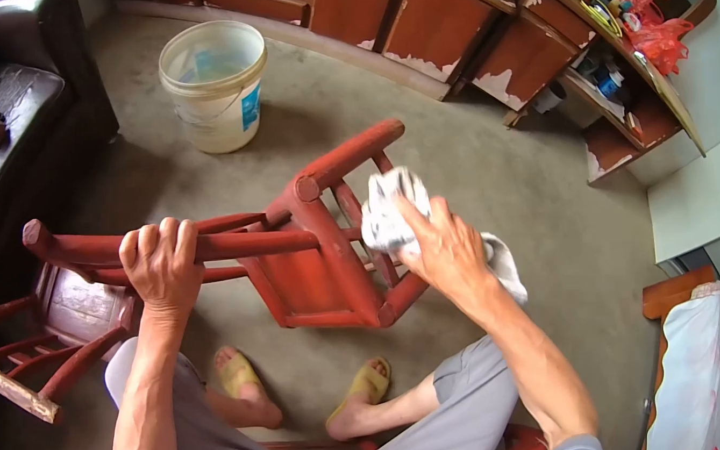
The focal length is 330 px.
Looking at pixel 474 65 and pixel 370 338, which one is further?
pixel 474 65

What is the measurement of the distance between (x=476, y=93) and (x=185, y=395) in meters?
1.44

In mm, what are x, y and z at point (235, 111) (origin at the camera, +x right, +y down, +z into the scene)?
(-336, -318, 830)

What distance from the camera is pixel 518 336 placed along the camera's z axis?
34.7 centimetres

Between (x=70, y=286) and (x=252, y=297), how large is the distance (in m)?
0.49

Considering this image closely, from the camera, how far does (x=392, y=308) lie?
491mm

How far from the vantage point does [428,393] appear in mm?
601

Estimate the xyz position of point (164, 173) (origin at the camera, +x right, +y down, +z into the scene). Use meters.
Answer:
(-0.603, -0.173, 0.896)

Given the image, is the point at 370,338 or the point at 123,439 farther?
the point at 370,338

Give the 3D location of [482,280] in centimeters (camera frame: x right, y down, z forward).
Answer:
(15.0, 6.4, 37.9)

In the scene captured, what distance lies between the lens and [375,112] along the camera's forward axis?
1.16 m

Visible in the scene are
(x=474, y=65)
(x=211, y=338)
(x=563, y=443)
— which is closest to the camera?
(x=563, y=443)

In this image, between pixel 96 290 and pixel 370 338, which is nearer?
pixel 96 290

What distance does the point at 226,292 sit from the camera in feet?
2.63

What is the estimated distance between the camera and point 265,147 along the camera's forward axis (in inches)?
40.52

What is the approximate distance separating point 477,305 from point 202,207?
82.4 centimetres

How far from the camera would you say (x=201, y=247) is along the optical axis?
0.39 meters

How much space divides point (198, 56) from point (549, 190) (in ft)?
4.81

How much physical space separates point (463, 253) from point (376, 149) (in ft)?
0.89

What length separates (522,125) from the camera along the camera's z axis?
55.67 inches

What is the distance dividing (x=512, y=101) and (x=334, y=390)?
4.011 feet

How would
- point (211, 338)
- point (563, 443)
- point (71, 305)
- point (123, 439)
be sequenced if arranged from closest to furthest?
point (123, 439)
point (563, 443)
point (71, 305)
point (211, 338)

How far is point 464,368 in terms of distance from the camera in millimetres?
563
